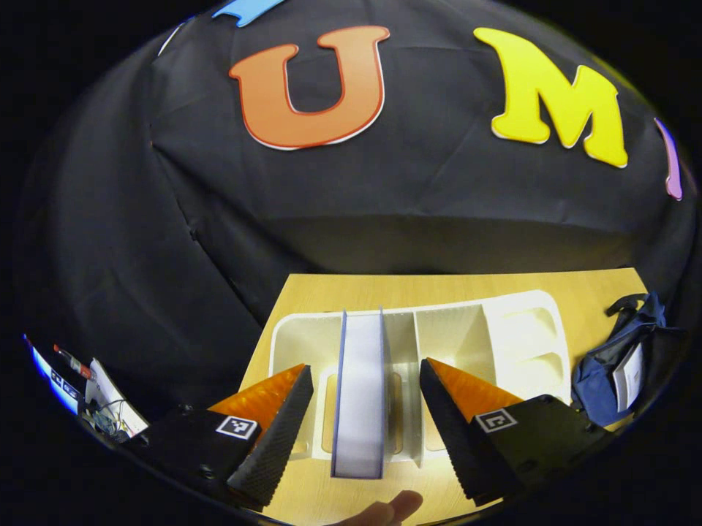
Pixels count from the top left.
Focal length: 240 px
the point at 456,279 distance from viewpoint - 0.48 meters
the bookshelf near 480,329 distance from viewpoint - 0.23 meters
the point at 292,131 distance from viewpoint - 0.34 meters
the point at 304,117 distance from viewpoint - 0.32 meters
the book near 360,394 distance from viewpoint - 0.13 meters
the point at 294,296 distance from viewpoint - 0.53 meters
